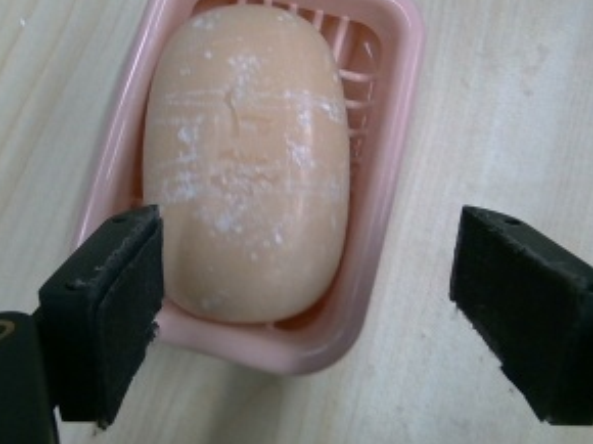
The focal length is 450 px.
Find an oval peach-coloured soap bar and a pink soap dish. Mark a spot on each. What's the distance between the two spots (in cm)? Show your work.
Oval peach-coloured soap bar: at (246, 127), depth: about 11.6 cm
Pink soap dish: at (360, 11), depth: about 13.9 cm
Difference across the image: about 5.4 cm
Depth difference = 13.9 - 11.6 = 2.3 cm
Straight-line distance = sqrt(difference across the image^2 + depth difference^2) = sqrt(5.4^2 + 2.3^2) = 5.9 cm
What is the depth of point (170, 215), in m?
0.12
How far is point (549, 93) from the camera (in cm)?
16.7
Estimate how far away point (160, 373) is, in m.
0.15
